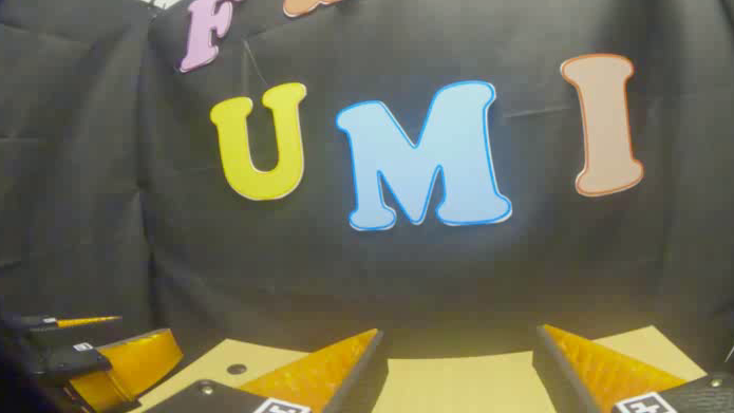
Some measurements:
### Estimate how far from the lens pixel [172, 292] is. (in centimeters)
89.9 centimeters

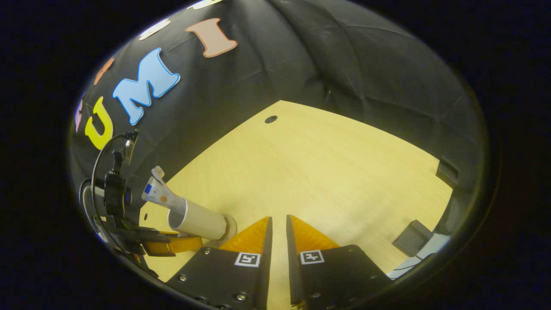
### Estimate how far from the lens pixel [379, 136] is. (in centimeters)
25.4 centimeters

